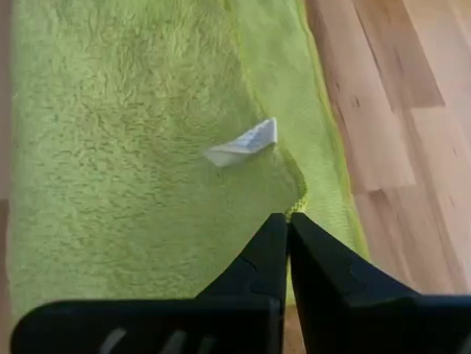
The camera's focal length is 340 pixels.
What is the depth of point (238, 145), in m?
0.176
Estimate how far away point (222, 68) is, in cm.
19.2
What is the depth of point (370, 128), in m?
0.205
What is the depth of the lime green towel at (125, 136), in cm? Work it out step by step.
True span ≈ 16.2 cm
Edges: (14, 150), (328, 113)
Span in pixels = √((328 - 14)² + (150 - 113)²) = 316 px
Distance = focal length · true span / span in pixels = 340 · 16.2 / 316 = 17.4 cm
